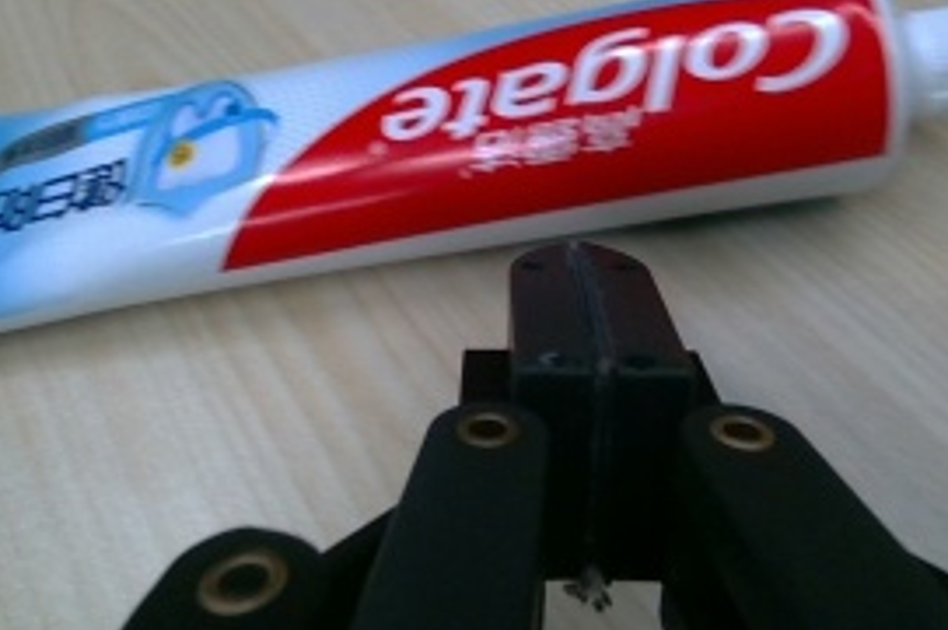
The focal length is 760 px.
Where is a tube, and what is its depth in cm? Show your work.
Location: (456, 152)
Edges: (412, 47), (446, 250)
Span in pixels = √((446 - 412)² + (250 - 47)²) = 206 px
Actual span ≈ 3.6 cm
Depth = focal length × actual span / span in pixels = 760 × 3.6 / 206 = 13.3 cm
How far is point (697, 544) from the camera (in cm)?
6.7
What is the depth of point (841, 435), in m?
0.118
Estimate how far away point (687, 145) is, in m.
0.118
